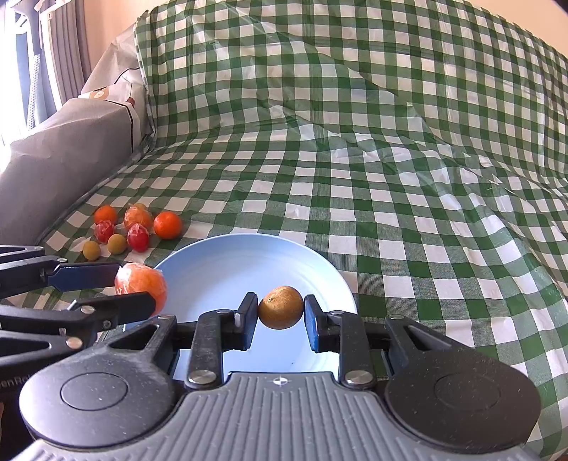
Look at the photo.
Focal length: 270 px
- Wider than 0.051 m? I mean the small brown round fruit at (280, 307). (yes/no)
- no
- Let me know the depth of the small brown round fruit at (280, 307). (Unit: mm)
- approximately 123 mm
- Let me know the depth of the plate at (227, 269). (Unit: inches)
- approximately 10.7 in
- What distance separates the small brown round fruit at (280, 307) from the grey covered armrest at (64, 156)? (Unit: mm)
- approximately 452 mm
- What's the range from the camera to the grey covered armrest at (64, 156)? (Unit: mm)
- approximately 323 mm
